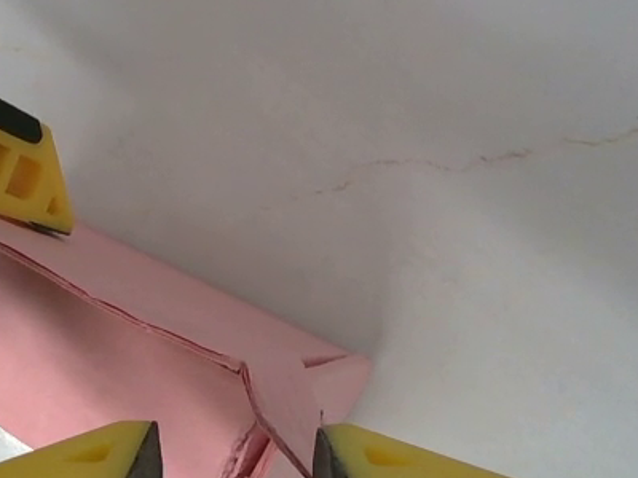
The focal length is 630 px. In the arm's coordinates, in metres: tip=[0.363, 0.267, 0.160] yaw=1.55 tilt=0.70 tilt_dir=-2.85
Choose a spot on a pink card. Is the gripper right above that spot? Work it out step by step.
Pink card: pixel (69, 335)
Spot straight below the gripper: (318, 400)
Error right in the image ≈ -0.046 m
Error up in the image ≈ 0.018 m
Image right, in the arm's axes = (cos(yaw), sin(yaw)) = (cos(1.55), sin(1.55)) = (0.021, 1.000)
Image up, in the arm's axes = (-sin(yaw), cos(yaw)) = (-1.000, 0.021)
Move = error right × image right + error up × image up = -0.046 × (0.021, 1.000) + 0.018 × (-1.000, 0.021) = (-0.019, -0.046) m
Target = tip + move = (0.363, 0.267) + (-0.019, -0.046) = (0.344, 0.221) m
Length of the move = √((-0.019)² + (-0.046)²) = 0.050 m
Lined up (within 0.02 m)? 0.050 ≥ 0.02, so no
